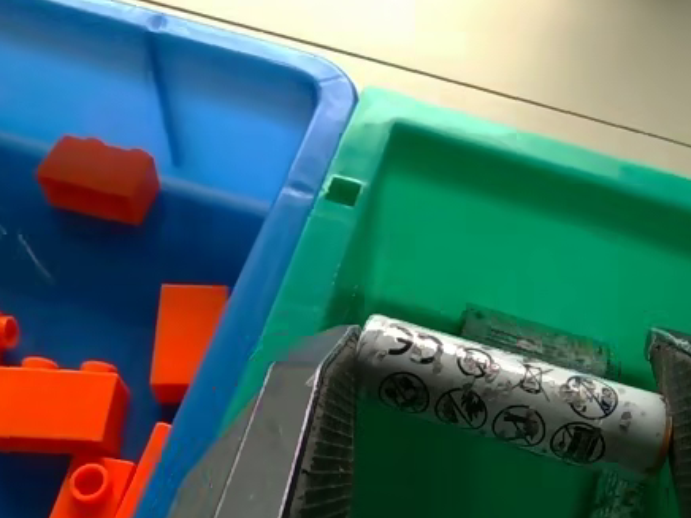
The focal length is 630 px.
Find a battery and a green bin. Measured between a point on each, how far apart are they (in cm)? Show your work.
Battery: pixel (509, 406), depth ≈ 9.6 cm
Green bin: pixel (542, 247), depth ≈ 16.3 cm
Gap across the image ≈ 3.7 cm
Depth gap = 16.3 - 9.6 = 6.7 cm
Straight-line distance = √(gap across the image² + depth gap²) = √(3.7² + 6.7²) = 7.7 cm
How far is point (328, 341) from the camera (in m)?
0.092
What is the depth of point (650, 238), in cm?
15.5
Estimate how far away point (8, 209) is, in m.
0.204
